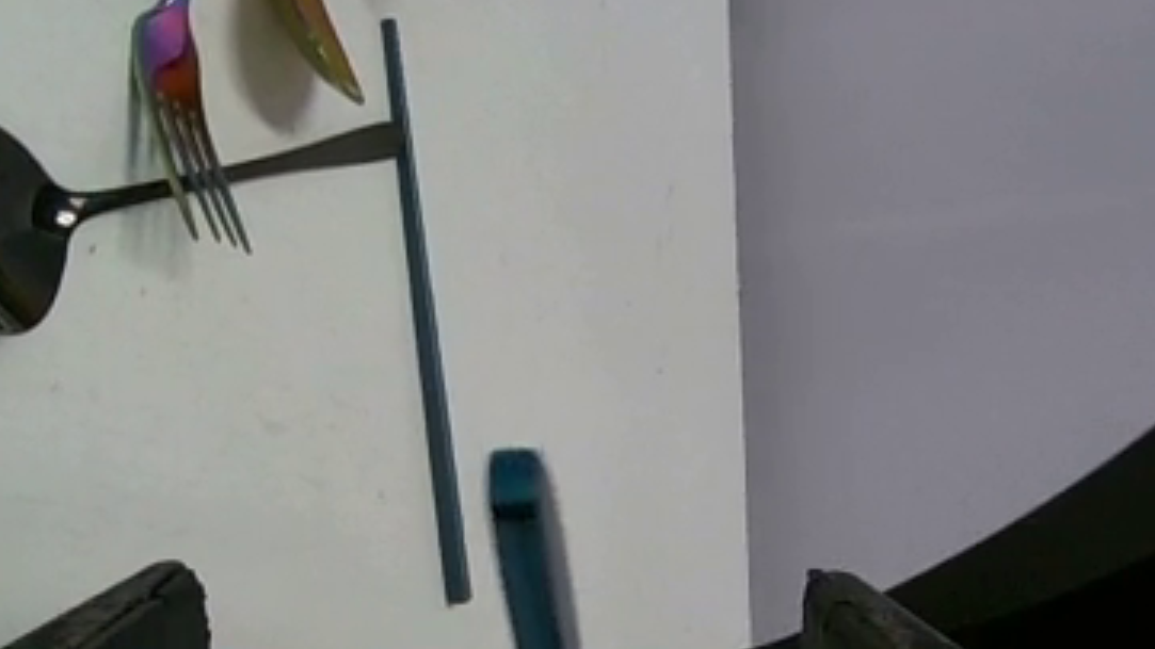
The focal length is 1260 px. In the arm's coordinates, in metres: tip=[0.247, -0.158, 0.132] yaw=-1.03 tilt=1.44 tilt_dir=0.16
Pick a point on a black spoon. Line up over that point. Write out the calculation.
Black spoon: pixel (1, 218)
Going straight down, the gripper lands at: (497, 594)
Offset right in the image ≈ 0.015 m, ignoring height (the point only appears left of the landing spot because of the viewpoint)
Offset up in the image ≈ 0.074 m
Image right, in the arm's axes = (cos(yaw), sin(yaw)) = (cos(-1.03), sin(-1.03)) = (0.515, -0.857)
Image up, in the arm's axes = (-sin(yaw), cos(yaw)) = (0.857, 0.515)
Move = offset right × image right + offset up × image up = 0.015 × (0.515, -0.857) + 0.074 × (0.857, 0.515) = (0.071, 0.025) m
Target = tip + move = (0.247, -0.158) + (0.071, 0.025) = (0.318, -0.133) m
Distance to move = √(0.071² + 0.025²) = 0.075 m
Lined up to begin with (within 0.02 m)? 0.075 ≥ 0.02, so no
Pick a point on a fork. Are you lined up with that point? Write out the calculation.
Fork: pixel (164, 43)
Going straight down, the gripper lands at: (497, 594)
Offset right in the image ≈ 0.067 m, ignoring height (the point only appears left of the landing spot because of the viewpoint)
Offset up in the image ≈ 0.144 m
Image right, in the arm's axes = (cos(yaw), sin(yaw)) = (cos(-1.03), sin(-1.03)) = (0.515, -0.857)
Image up, in the arm's axes = (-sin(yaw), cos(yaw)) = (0.857, 0.515)
Move = offset right × image right + offset up × image up = 0.067 × (0.515, -0.857) + 0.144 × (0.857, 0.515) = (0.158, 0.017) m
Target = tip + move = (0.247, -0.158) + (0.158, 0.017) = (0.405, -0.141) m
Distance to move = √(0.158² + 0.017²) = 0.159 m
Lined up (within 0.02 m)? 0.159 ≥ 0.02, so no
